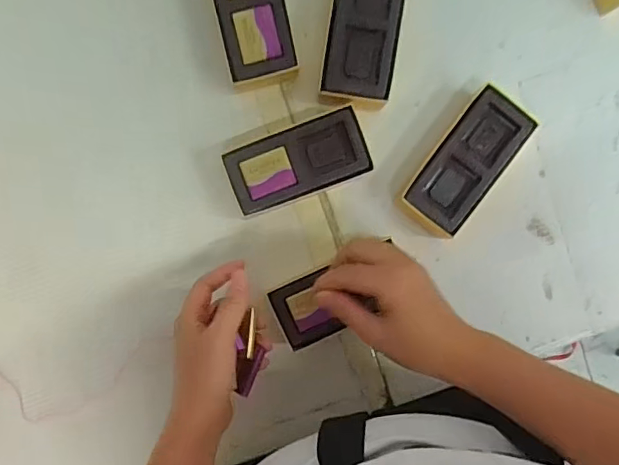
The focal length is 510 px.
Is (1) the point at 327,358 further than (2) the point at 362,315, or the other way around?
(1) the point at 327,358

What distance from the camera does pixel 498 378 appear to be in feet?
1.099

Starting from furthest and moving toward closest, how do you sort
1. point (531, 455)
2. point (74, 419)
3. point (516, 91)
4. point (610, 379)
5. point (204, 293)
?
1. point (610, 379)
2. point (516, 91)
3. point (74, 419)
4. point (204, 293)
5. point (531, 455)

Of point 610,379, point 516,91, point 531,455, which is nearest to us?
point 531,455

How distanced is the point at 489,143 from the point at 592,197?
0.118m

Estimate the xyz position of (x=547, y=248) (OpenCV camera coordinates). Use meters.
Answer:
(0.210, 0.017, 0.476)

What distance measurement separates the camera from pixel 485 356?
341 millimetres

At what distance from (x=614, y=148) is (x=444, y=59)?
16.7 cm

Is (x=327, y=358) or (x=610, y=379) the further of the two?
(x=610, y=379)

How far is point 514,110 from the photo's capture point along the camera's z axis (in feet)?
1.457

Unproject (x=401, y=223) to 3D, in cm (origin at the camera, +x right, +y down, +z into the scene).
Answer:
(8.0, -0.5, 46.3)

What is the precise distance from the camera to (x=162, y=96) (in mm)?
440

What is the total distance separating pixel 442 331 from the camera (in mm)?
341

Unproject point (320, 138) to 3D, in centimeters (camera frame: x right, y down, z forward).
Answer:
(0.7, -7.3, 42.8)

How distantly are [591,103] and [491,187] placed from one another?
0.126 meters

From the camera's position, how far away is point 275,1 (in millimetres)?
425

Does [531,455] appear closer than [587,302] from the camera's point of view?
Yes

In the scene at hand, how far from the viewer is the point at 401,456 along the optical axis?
0.973 feet

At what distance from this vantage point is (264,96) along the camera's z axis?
1.489 feet

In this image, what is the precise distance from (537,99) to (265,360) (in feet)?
1.055

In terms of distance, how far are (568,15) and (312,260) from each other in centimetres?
29.7

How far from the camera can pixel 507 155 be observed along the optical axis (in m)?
0.439

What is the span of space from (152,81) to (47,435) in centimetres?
32.6
